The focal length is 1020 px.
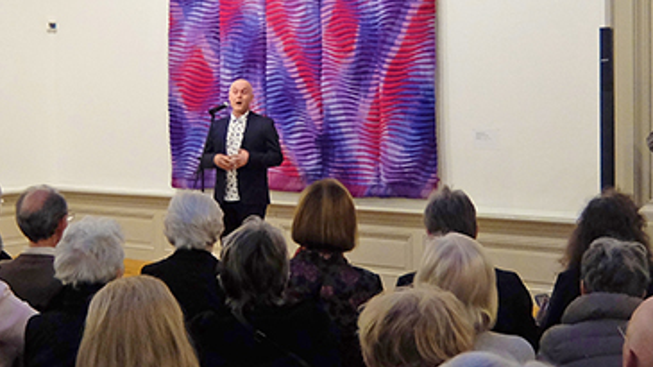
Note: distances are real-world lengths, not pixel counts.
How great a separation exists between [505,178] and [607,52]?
1.07 metres

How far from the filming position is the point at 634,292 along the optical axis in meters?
2.96

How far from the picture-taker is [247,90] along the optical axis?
22.5 ft

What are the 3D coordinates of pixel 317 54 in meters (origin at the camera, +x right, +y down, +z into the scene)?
(-0.07, -0.92, 7.24)

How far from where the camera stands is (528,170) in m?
6.47

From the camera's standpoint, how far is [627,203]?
3785 mm

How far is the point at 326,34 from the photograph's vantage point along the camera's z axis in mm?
7135

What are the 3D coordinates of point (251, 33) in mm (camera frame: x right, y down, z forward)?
(-566, -1130, 7578)

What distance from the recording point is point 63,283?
3.21 metres

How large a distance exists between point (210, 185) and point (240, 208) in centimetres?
109

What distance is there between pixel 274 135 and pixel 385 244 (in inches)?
42.3

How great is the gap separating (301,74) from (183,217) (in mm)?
3739

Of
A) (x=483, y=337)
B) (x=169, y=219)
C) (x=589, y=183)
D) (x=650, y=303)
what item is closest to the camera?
(x=650, y=303)

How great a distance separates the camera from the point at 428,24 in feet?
22.1

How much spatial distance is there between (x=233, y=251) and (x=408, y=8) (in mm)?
4101

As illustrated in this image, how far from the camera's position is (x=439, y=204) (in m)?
4.01

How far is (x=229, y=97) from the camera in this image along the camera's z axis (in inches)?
278

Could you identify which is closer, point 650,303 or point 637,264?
point 650,303

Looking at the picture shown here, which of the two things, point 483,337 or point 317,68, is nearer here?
point 483,337

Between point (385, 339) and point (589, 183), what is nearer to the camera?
point (385, 339)

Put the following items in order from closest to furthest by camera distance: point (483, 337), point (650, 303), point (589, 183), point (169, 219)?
1. point (650, 303)
2. point (483, 337)
3. point (169, 219)
4. point (589, 183)

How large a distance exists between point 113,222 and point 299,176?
13.4 feet

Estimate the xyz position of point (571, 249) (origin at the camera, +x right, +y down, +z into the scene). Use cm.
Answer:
(88, 24, 376)
